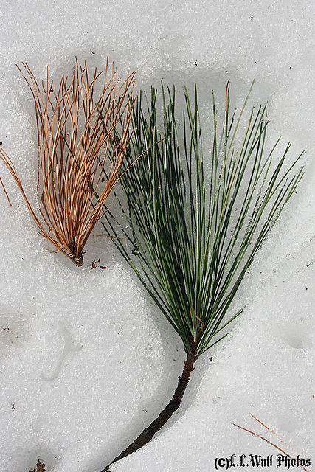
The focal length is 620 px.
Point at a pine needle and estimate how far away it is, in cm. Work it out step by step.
Location: (198, 212)
Opposite edges: (187, 351), (196, 88)
Apparent size = √((196 - 187)² + (351 - 88)²) = 263 px
Physical size ≈ 10.2 cm
Depth = focal length · physical size / apparent size = 620 · 10.2 / 263 = 24.0 cm
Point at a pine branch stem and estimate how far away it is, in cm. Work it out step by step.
Location: (164, 412)
Opposite edges: (105, 471), (195, 343)
Apparent size = √((195 - 105)² + (471 - 343)²) = 156 px
Physical size ≈ 6.2 cm
Depth = focal length · physical size / apparent size = 620 · 6.2 / 156 = 24.6 cm
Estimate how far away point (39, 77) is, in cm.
25.5
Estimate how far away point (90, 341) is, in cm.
24.7
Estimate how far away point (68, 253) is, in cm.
24.7
